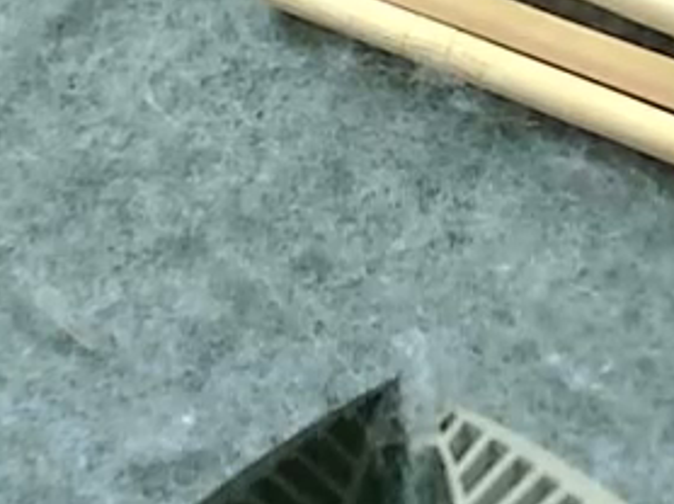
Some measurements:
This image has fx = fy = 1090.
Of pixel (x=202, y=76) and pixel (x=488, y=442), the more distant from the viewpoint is pixel (x=202, y=76).
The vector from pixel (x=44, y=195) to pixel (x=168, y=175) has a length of 1.7 cm.
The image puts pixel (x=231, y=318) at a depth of 14.3 cm.
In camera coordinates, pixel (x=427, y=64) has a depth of 13.7 cm.
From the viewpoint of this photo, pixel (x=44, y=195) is 14.9 cm away.
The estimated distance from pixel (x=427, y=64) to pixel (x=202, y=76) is 3.0 cm.
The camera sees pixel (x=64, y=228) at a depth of 14.8 cm.
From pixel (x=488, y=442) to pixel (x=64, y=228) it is 6.6 cm.
